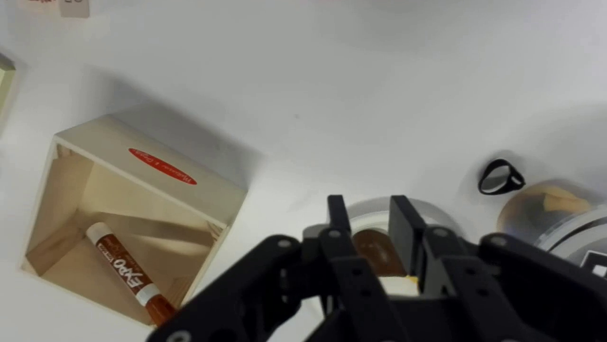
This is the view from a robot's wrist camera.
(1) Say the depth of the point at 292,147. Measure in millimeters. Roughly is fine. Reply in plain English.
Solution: Maybe 293mm.
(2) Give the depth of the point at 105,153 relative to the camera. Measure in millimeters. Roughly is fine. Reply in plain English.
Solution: I'd estimate 245mm.
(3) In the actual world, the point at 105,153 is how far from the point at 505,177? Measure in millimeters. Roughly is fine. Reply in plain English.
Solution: Roughly 312mm in a straight line.
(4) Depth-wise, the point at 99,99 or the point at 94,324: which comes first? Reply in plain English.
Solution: The nearer one is the point at 99,99.
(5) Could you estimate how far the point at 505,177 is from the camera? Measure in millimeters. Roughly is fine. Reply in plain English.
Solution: About 292mm from the camera.
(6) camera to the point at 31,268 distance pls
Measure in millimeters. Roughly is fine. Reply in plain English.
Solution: The point at 31,268 sits about 281mm away.
